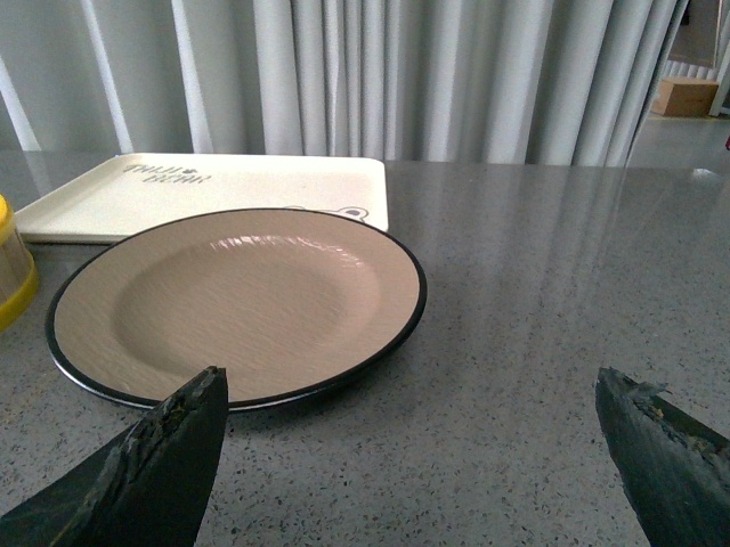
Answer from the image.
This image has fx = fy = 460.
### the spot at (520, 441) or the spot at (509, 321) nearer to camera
the spot at (520, 441)

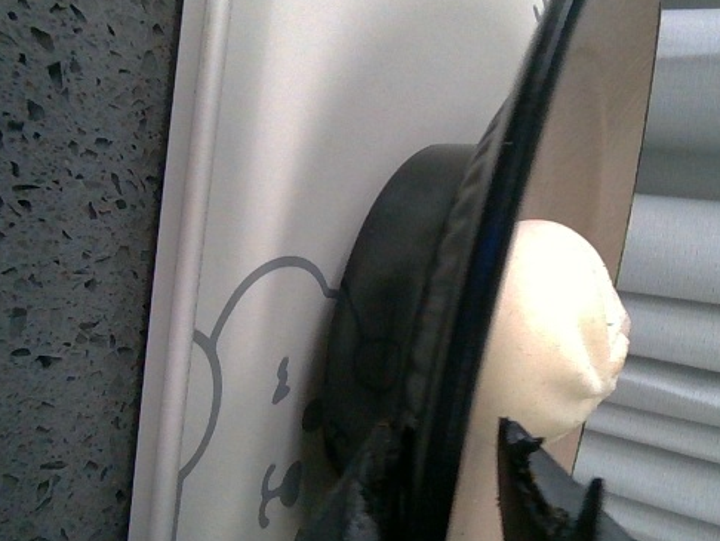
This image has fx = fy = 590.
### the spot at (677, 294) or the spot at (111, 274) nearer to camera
the spot at (111, 274)

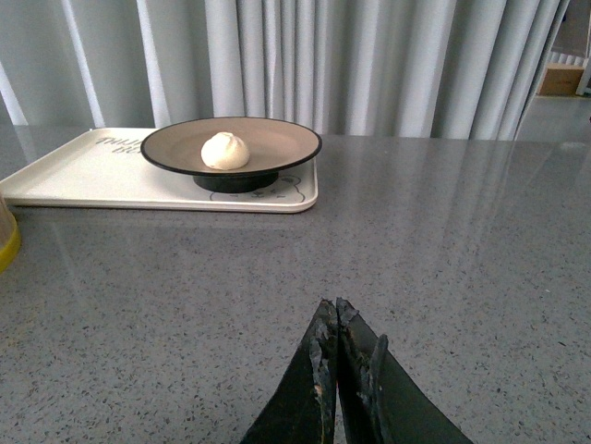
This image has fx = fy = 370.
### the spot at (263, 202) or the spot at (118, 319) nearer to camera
the spot at (118, 319)

